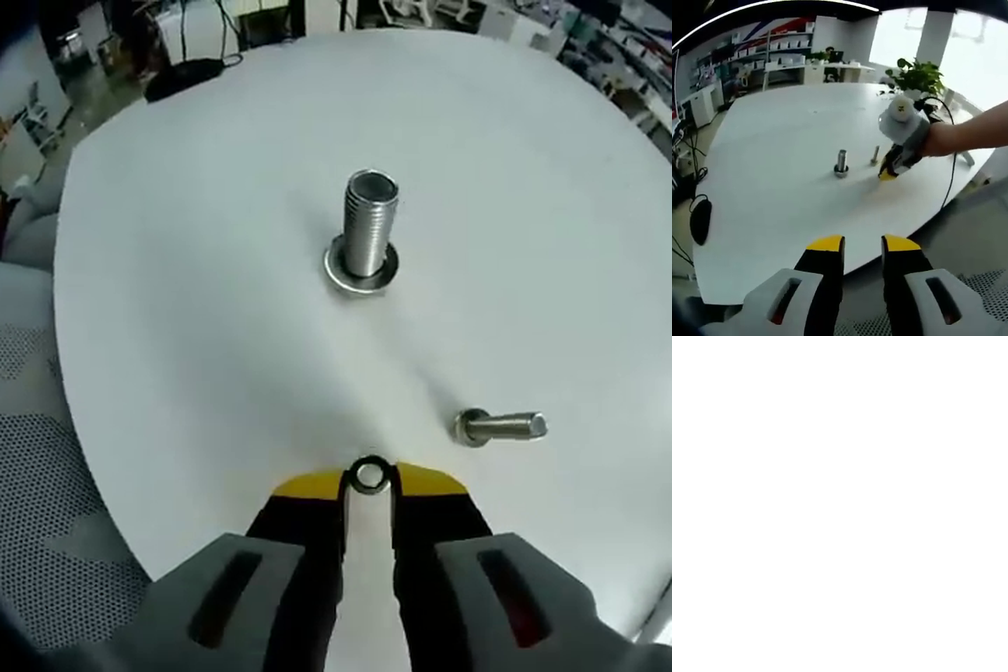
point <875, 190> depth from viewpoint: 13.3 inches
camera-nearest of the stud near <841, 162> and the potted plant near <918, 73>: the stud
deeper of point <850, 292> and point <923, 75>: point <923, 75>
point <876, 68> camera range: 129.0 inches
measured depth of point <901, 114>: 7.7 inches
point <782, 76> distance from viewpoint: 155.8 inches
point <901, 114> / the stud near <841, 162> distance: 7.0 inches
